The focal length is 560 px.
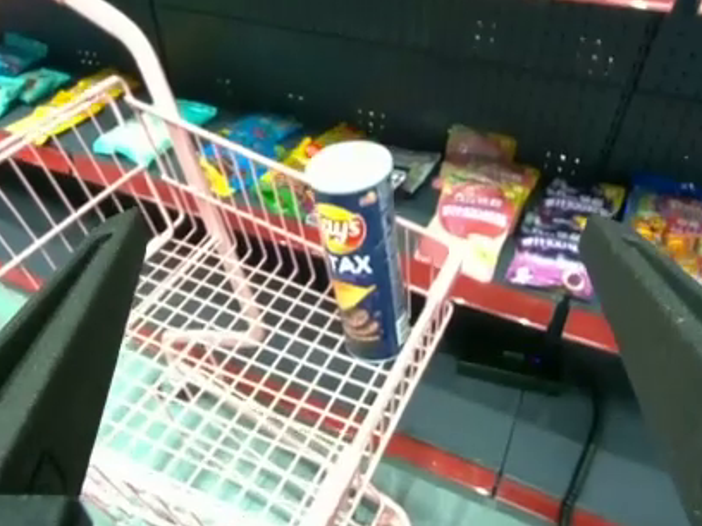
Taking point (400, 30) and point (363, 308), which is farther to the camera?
point (400, 30)

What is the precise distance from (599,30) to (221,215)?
1.881ft

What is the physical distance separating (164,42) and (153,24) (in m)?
0.036

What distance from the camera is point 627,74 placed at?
0.804m

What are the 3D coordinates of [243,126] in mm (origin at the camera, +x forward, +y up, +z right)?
(1007, 248, -195)

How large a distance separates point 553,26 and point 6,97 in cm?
103.1

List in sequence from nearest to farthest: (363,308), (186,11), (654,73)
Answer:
1. (363,308)
2. (654,73)
3. (186,11)

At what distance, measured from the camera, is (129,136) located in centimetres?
97.6

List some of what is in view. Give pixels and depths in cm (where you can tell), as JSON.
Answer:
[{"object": "blue can", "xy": [357, 265], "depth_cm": 46.9}, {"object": "cart", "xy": [240, 310]}]

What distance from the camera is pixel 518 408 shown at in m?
1.057

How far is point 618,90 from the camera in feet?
2.696

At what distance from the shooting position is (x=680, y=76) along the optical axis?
779 millimetres

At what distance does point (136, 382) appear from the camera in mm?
1121

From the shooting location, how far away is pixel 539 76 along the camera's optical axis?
85.0 cm

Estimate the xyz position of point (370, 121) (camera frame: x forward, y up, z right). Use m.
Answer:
(1.013, 0.256, 0.035)

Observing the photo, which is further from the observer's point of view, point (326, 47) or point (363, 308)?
point (326, 47)

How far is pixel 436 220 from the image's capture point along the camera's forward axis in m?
0.828

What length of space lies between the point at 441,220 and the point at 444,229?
0.056 ft
